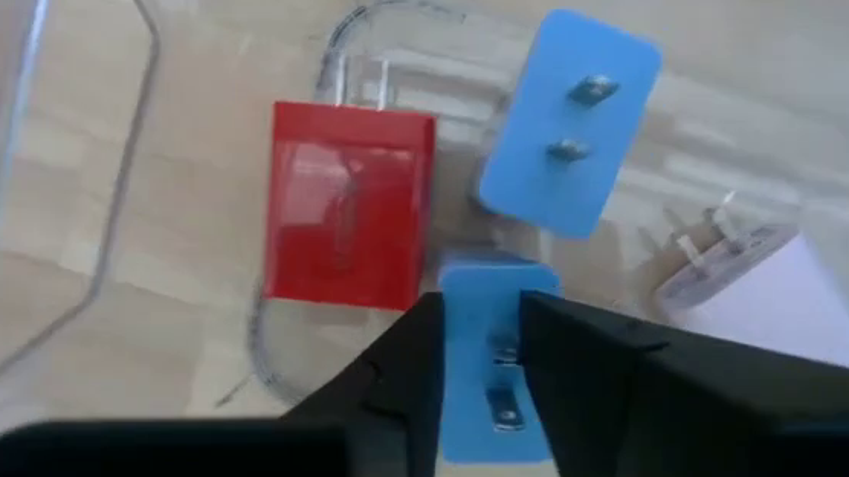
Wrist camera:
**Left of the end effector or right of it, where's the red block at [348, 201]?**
left

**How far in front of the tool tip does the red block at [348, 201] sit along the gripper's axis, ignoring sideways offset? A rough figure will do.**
3 centimetres

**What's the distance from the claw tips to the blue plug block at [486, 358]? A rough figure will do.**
1 centimetre

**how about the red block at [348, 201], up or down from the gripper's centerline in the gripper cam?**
up

